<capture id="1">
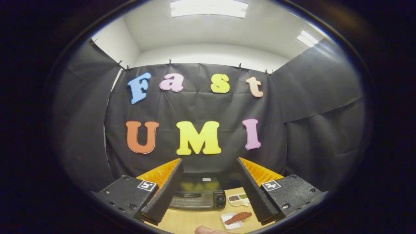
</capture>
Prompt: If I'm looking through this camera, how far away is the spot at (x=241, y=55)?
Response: Approximately 1.203 m.

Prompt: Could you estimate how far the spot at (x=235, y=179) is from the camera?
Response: Somewhere near 0.723 m.

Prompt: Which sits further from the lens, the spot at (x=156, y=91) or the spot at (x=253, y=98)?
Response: I'd go with the spot at (x=253, y=98).

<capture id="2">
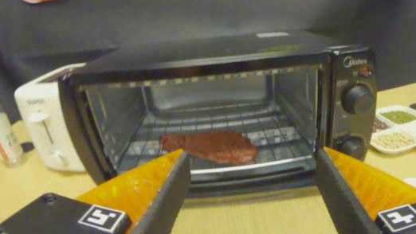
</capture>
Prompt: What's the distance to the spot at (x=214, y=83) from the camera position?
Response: Somewhere near 0.456 m.

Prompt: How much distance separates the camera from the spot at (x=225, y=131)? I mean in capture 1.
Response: The spot at (x=225, y=131) sits about 0.839 m away.

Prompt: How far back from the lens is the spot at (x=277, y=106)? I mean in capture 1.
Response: Close to 0.938 m.

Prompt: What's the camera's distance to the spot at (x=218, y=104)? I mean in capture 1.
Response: Depth: 0.901 m.

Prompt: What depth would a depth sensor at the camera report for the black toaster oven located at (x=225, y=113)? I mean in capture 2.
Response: The camera is 0.448 m from the black toaster oven located at (x=225, y=113).

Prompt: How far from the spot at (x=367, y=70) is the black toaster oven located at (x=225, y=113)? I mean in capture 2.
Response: Close to 0.264 m.

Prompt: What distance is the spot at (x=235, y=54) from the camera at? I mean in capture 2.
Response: Approximately 0.251 m.

